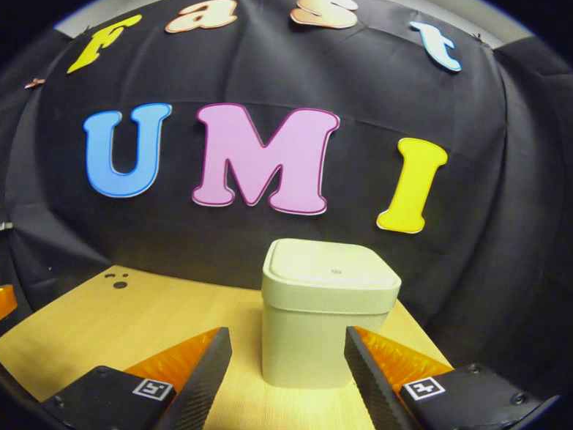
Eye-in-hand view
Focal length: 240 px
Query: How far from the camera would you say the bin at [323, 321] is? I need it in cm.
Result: 27.0 cm
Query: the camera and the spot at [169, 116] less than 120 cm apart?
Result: yes
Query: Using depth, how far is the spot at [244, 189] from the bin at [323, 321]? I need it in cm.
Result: 42.0 cm
